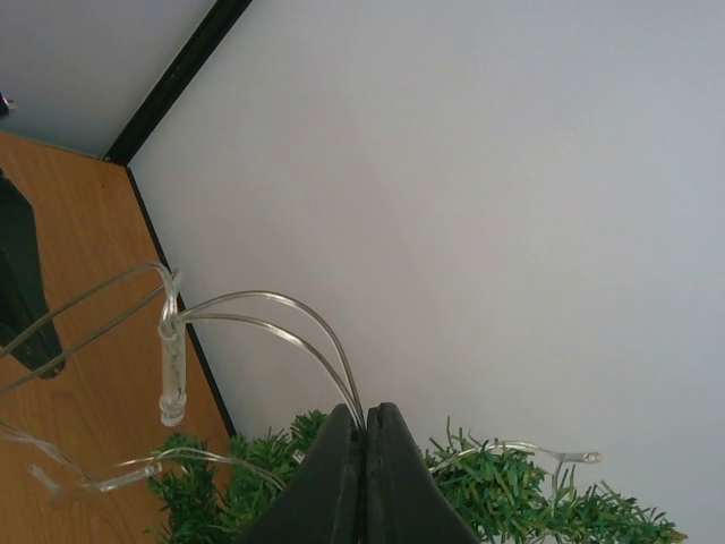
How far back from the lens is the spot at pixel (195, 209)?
about 73.5cm
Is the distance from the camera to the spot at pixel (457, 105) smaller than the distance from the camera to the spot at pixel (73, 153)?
yes
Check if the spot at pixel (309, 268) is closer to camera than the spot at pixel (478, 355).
no
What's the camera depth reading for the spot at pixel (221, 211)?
about 70.3cm
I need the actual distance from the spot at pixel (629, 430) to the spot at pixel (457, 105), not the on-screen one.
about 38.3cm
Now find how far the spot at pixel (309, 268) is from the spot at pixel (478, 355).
about 25.3cm
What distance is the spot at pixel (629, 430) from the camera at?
about 41.2cm
